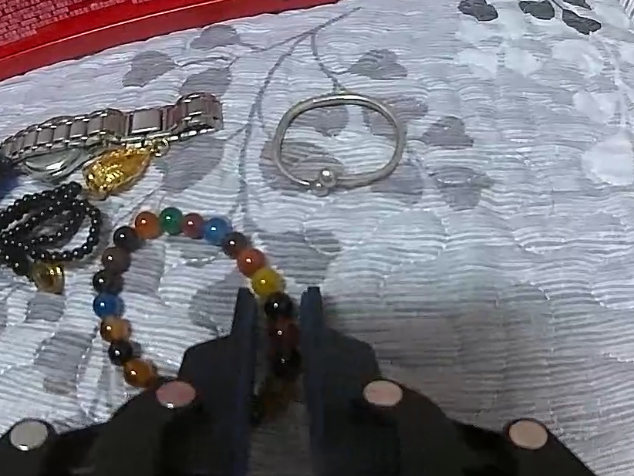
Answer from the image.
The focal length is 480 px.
**Question:** Copying the photo's arrangement of the metal watch and the jewelry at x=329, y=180 onto a shelf, which side would the metal watch occupy, right or left? Return JSON.
**Answer:** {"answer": "left"}

**Question:** To crop the metal watch out of this picture while leaving the jewelry in, which edge, right or left, should the crop come from? Return JSON.
**Answer:** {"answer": "left"}

